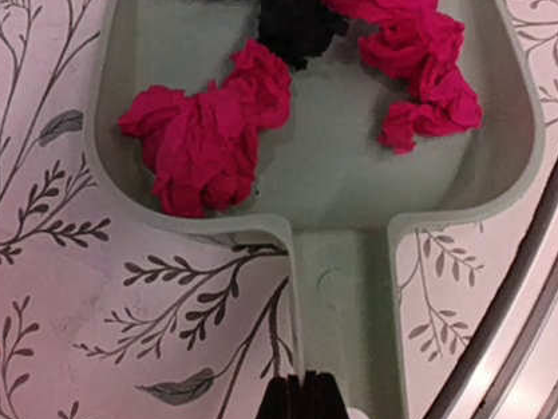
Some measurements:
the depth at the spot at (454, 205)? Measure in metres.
around 0.144 metres
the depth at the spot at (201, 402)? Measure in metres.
around 0.152 metres
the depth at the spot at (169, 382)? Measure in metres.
around 0.152 metres
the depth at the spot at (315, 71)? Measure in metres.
around 0.153 metres
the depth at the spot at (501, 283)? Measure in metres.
around 0.156 metres
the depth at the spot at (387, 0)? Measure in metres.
around 0.132 metres
